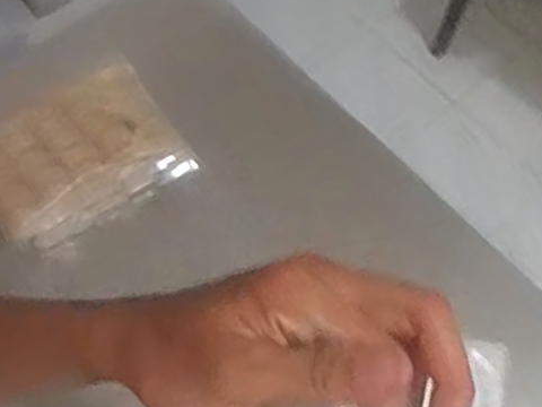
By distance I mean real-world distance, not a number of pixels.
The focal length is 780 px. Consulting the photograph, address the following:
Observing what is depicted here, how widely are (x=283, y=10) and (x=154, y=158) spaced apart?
4.512ft

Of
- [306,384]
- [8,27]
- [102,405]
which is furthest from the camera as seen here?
[8,27]

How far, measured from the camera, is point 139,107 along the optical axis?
853 millimetres

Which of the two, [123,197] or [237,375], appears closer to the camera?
[237,375]

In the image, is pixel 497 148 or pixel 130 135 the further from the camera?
pixel 497 148

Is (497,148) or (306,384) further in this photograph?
(497,148)

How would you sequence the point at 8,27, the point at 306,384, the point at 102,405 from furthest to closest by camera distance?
the point at 8,27 > the point at 102,405 > the point at 306,384

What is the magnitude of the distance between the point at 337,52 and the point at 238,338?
6.010ft

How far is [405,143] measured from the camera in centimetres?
194.7

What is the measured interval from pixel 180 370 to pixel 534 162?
1.741 meters

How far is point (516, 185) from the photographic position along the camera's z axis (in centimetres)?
187.4

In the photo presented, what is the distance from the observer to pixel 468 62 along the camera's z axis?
2.057m

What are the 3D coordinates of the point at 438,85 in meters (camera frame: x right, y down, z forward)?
(0.426, -0.301, 2.025)

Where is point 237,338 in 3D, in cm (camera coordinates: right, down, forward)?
(-1.3, 5.0, 29.0)

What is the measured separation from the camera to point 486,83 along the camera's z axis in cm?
203.6

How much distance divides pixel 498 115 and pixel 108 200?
138.3cm

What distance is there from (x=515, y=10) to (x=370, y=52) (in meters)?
0.437

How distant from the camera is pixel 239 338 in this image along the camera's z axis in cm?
29.0

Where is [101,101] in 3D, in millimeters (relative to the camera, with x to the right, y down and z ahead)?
(-186, -112, 841)

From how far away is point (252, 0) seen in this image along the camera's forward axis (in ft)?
6.903

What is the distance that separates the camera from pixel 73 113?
831mm

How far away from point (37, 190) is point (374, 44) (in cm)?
143.3

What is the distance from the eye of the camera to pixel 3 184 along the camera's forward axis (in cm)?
78.9
